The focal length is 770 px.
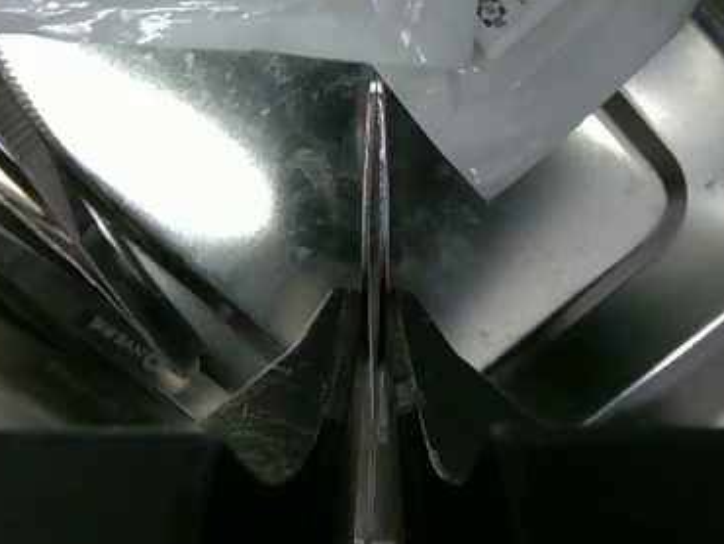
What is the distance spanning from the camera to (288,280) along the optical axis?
16.7cm

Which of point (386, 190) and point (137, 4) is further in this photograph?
point (386, 190)

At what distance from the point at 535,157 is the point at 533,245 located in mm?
22

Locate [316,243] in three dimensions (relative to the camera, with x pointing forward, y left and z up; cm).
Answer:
(16.3, 1.0, 0.6)

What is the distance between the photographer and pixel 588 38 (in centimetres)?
14.2

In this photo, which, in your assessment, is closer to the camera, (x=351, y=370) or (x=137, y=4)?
(x=351, y=370)

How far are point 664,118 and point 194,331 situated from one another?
0.357ft

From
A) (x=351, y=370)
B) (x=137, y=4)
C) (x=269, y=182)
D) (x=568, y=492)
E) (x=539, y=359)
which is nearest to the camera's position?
(x=568, y=492)

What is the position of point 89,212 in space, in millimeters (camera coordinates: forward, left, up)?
(158, 56, 12)

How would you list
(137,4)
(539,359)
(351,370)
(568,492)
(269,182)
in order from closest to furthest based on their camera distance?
(568,492) < (351,370) < (137,4) < (269,182) < (539,359)

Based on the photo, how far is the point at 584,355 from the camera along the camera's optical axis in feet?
0.580

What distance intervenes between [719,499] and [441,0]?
12.1 centimetres

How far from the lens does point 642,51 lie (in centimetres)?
14.4

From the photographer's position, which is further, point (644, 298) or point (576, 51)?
point (644, 298)

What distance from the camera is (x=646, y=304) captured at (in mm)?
172

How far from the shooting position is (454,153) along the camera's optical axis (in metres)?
0.151

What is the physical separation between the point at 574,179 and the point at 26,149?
111 mm

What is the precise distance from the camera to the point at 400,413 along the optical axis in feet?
0.285

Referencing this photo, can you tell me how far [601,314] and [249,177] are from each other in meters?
0.083

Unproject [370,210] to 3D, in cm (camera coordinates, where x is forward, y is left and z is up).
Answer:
(15.8, -0.2, 1.3)

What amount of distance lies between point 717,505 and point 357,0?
120mm

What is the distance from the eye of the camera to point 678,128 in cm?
15.5

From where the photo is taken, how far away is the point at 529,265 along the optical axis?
167 mm
